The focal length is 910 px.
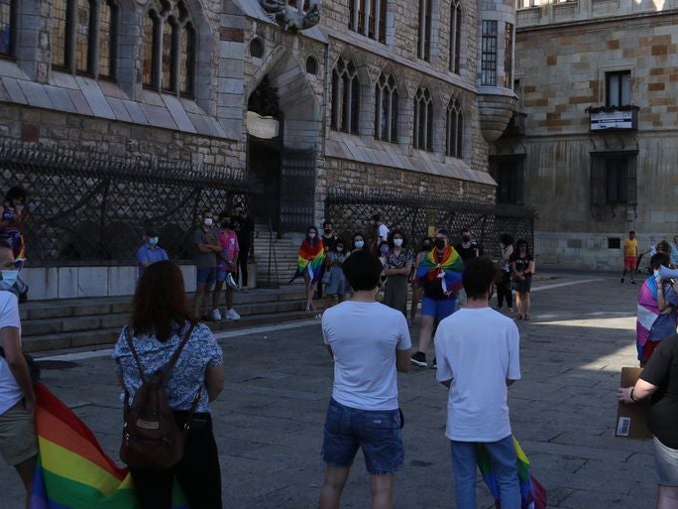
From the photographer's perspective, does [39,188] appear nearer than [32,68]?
Yes

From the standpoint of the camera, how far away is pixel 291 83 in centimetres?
2384

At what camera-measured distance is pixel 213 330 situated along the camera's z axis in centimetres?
1467

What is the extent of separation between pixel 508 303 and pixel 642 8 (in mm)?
22800

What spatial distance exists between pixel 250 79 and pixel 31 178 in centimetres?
896

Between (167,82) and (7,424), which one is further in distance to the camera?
(167,82)

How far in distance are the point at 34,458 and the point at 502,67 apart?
101 ft

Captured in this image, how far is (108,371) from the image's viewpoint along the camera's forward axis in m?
10.6

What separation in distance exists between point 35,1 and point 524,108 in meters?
26.6

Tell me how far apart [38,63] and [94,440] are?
1425cm

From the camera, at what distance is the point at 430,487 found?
6.17 m

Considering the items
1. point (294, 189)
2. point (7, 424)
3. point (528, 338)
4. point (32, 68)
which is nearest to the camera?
point (7, 424)

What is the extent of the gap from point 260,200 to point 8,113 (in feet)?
31.6

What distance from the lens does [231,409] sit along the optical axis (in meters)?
8.67

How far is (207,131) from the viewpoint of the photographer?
20.6 metres

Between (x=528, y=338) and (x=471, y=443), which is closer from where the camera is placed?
(x=471, y=443)

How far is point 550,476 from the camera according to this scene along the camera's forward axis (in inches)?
254

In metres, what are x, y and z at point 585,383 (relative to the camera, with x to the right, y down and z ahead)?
(2.86, 1.50, 10.40)

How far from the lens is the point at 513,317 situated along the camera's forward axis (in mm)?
17955

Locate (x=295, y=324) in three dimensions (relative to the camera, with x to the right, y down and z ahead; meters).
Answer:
(-0.73, 1.22, 15.95)

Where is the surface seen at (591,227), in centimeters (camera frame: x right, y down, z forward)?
(1067, -114, 3793)

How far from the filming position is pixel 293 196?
24462 mm

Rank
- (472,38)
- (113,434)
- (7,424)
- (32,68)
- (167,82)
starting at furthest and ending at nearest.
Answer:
(472,38) → (167,82) → (32,68) → (113,434) → (7,424)
